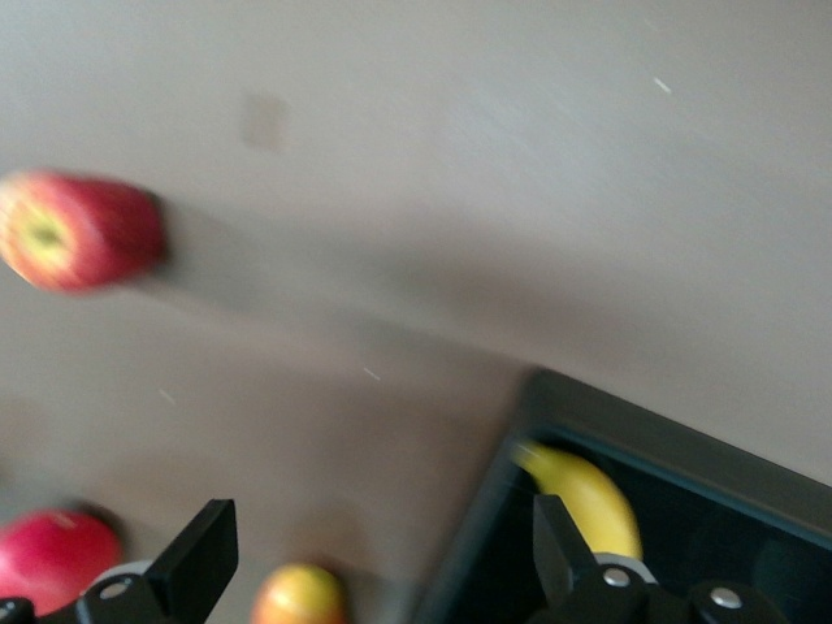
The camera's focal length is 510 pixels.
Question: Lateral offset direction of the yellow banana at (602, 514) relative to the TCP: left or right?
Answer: right

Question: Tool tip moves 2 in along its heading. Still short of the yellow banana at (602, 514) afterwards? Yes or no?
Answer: yes

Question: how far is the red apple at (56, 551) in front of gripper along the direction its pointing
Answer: 0.156 m

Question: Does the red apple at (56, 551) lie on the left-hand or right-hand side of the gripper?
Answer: left

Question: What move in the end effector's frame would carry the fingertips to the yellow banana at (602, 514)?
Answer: right by 0.111 m, then down by 0.057 m, then forward by 0.110 m

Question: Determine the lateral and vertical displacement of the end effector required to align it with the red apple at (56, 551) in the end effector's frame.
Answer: left by 0.230 m, then down by 0.106 m

